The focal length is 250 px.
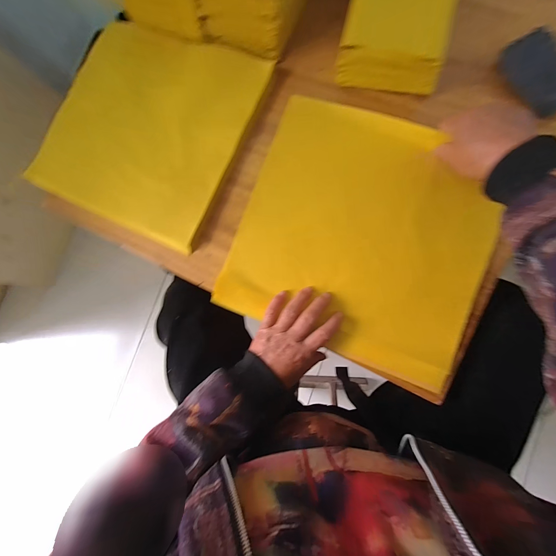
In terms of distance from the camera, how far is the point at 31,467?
3.727 ft

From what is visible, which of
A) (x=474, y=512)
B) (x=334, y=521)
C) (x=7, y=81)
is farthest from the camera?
(x=7, y=81)

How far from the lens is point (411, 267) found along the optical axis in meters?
0.331

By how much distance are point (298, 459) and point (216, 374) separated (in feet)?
0.420

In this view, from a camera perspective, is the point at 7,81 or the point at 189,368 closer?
the point at 189,368

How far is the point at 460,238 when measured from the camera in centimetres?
31.7

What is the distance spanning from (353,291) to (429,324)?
0.331 ft

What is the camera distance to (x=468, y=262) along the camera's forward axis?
1.027ft

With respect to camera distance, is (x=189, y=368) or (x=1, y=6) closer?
(x=189, y=368)

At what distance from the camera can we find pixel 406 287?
332 mm

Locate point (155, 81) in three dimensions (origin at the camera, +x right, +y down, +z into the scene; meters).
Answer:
(-0.191, -0.307, 0.395)

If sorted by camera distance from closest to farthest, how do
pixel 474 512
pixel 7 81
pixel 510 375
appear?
pixel 474 512
pixel 510 375
pixel 7 81

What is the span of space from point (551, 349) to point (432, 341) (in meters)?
0.110

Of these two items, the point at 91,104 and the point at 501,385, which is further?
the point at 91,104

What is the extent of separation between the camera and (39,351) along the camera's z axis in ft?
3.509

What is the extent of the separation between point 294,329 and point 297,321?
0.011 meters

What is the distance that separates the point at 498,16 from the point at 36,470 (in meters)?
2.031

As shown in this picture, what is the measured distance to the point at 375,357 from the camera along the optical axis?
1.068 feet

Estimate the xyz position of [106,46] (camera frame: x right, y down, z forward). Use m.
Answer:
(-0.282, -0.381, 0.417)

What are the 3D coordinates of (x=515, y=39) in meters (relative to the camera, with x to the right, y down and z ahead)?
(0.314, -0.315, 0.335)

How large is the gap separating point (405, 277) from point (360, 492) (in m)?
0.237

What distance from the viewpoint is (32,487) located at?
1.102 m

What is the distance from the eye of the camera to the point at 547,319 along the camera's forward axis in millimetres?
216
